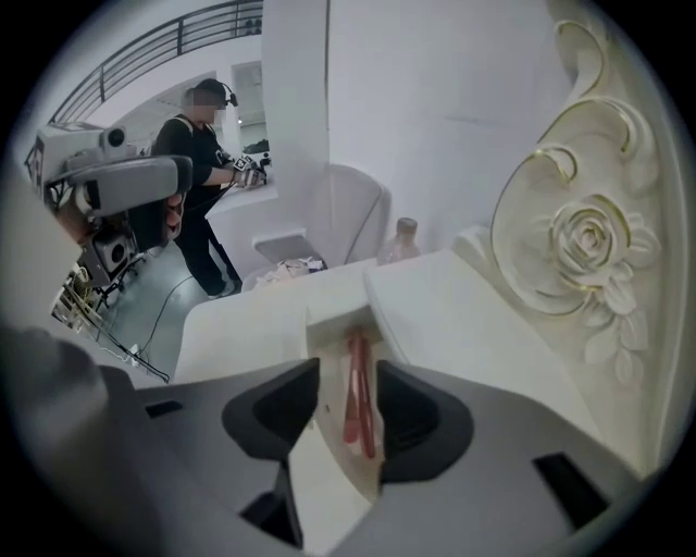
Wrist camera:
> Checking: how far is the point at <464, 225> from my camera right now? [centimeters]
Close to 19.2 centimeters.
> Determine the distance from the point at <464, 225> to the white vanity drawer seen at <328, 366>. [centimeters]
24.8 centimeters or so.
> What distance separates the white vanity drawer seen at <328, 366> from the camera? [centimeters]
Approximately 16.7 centimeters.
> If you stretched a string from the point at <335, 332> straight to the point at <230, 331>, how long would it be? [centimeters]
approx 17.6 centimeters
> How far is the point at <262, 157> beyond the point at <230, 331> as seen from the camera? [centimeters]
106.5 centimeters, approximately.
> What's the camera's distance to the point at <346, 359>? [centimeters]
Close to 17.4 centimeters.
